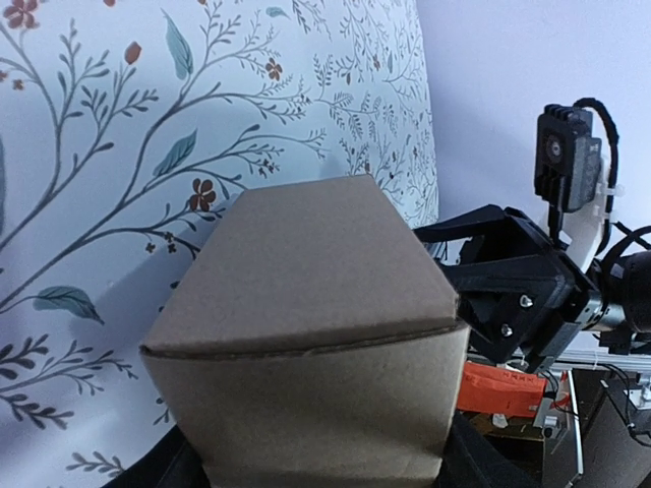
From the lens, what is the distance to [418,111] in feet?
1.539

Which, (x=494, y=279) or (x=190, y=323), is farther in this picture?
(x=494, y=279)

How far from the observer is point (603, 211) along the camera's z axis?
0.144m

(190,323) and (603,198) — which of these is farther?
(603,198)

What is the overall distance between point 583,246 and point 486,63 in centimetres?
49.3

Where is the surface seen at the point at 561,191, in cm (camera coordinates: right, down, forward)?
(12.3, -2.4, 14.8)

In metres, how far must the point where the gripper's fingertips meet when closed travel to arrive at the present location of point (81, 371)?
0.083

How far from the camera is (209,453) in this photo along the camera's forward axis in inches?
2.58

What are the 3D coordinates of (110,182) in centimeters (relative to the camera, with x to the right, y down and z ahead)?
(-7.3, -2.0, 10.4)

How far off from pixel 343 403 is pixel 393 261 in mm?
32

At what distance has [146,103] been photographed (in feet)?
0.372

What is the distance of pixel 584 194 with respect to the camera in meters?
0.144

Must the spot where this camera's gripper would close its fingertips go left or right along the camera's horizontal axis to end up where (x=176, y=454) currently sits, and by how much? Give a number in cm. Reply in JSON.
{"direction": "left", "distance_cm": 3.3}

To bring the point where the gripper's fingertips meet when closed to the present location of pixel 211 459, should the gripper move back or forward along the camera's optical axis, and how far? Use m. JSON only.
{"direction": "back", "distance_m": 0.026}

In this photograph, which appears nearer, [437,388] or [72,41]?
[437,388]

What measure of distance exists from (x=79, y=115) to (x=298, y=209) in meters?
0.083

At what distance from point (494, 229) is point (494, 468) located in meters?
0.168

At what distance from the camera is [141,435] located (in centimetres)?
11.3

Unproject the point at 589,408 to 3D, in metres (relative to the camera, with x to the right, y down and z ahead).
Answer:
(3.908, 2.478, 3.613)

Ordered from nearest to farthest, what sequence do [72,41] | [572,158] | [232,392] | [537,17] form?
[232,392]
[72,41]
[572,158]
[537,17]

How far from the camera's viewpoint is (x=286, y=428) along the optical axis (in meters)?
0.062

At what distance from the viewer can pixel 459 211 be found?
636mm

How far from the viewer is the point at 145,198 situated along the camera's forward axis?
0.118 metres

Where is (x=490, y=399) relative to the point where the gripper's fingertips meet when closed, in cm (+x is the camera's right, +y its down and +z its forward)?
(46.2, 38.7, 71.5)

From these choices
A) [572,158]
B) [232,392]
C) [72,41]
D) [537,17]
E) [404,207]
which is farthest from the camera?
[537,17]

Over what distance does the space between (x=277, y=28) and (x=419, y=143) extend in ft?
1.113

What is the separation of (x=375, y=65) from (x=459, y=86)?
12.63 inches
